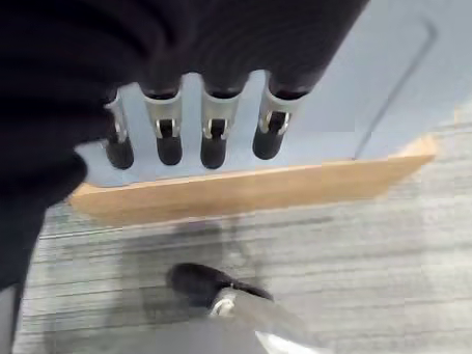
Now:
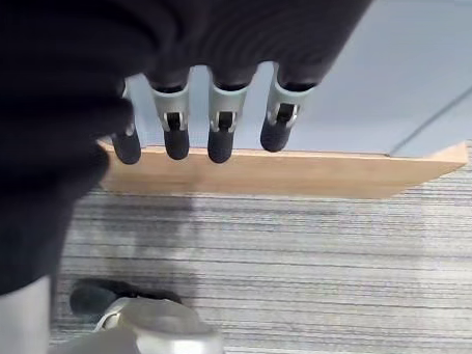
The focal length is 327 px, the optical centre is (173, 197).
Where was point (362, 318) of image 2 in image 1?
[373, 320]
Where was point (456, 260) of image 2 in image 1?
[463, 249]
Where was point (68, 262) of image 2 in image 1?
[81, 299]
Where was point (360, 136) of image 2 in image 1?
[315, 153]
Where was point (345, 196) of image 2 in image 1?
[337, 201]
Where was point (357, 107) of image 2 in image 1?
[295, 132]
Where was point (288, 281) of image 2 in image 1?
[292, 292]
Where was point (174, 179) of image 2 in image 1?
[166, 209]
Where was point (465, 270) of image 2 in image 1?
out of view
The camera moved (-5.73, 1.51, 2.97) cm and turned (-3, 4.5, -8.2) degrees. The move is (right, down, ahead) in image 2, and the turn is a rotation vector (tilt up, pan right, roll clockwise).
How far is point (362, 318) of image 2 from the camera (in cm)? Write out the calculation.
Match in image 1: (373, 320)
Lens distortion: small
With the camera's turn undone = (373, 320) rotated by (3, -4.5, 8.2) degrees = (319, 320)
Disparity in x = 319 − 362 = -43 px
Pixels from centre = 319 − 173 = 146 px
Depth = (focal length × move right − pixels from centre × move ahead) ÷ disparity = (327 × (-5.73) − 146 × 2.97) ÷ (-43) = (-1873.71 − 433.62) ÷ (-43) = -2307.33 ÷ (-43) = 53.7 cm
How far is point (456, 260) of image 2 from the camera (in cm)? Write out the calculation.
Match in image 1: (463, 249)
Lens distortion: small
With the camera's turn undone = (463, 249) rotated by (3, -4.5, 8.2) degrees = (409, 265)
Disparity in x = 409 − 456 = -47 px
Pixels from centre = 409 − 173 = 236 px
Depth = (focal length × move right − pixels from centre × move ahead) ÷ disparity = (327 × (-5.73) − 236 × 2.97) ÷ (-47) = (-1873.71 − 700.92) ÷ (-47) = -2574.63 ÷ (-47) = 54.8 cm
